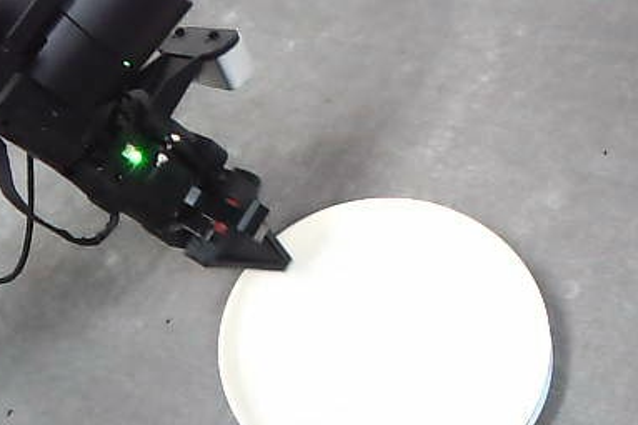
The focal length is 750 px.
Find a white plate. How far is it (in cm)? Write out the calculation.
Position in the image: (385, 364)
Edge pixels: (219, 350), (550, 350)
Size in pixels = 550 - 219 = 331 px
Actual size ≈ 20.7 cm
Depth = focal length × actual size / size in pixels = 750 × 20.7 / 331 = 46.9 cm
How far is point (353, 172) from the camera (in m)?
0.583
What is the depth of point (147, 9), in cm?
35.2
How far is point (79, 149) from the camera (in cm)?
38.6
